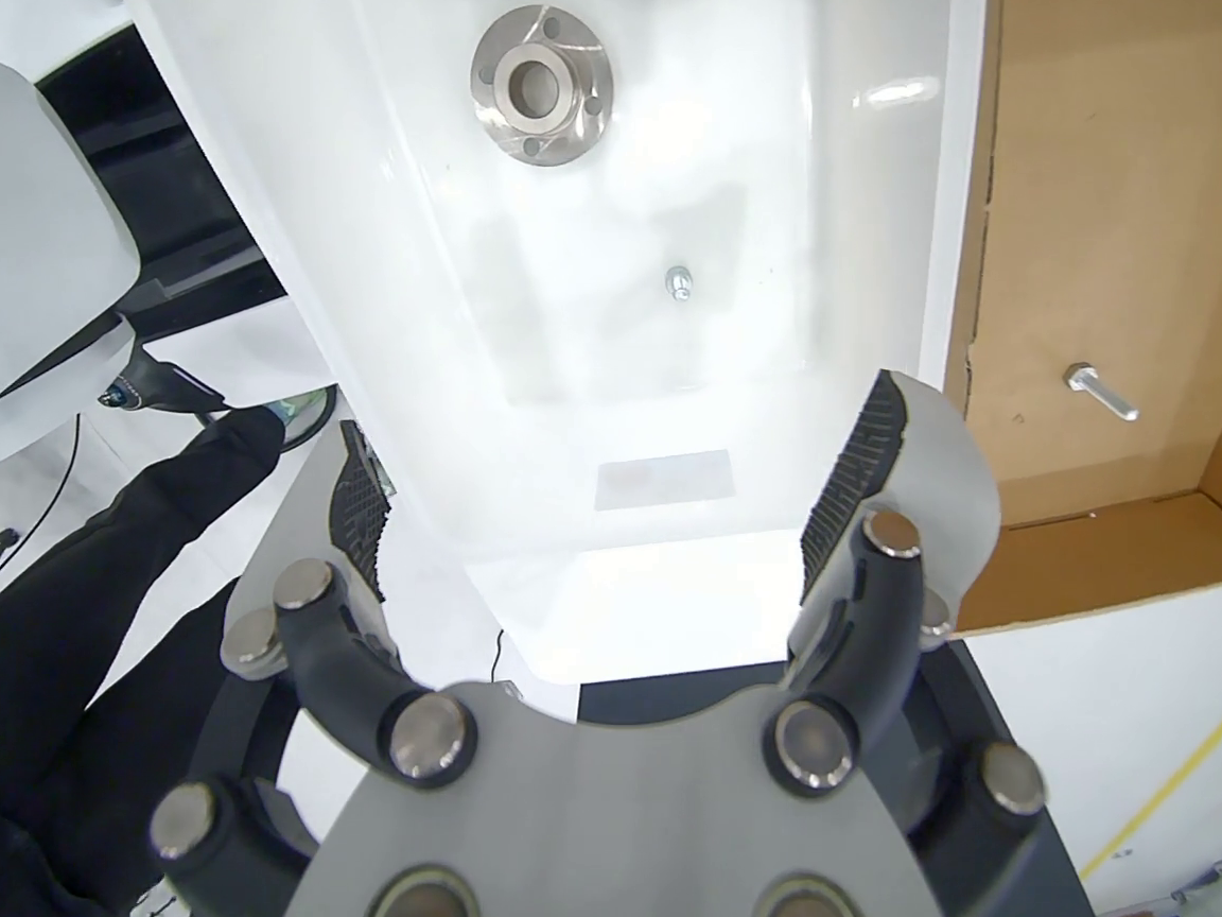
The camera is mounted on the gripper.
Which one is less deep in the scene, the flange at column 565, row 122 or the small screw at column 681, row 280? the flange
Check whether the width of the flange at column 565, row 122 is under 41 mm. no
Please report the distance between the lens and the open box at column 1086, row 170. 209 mm
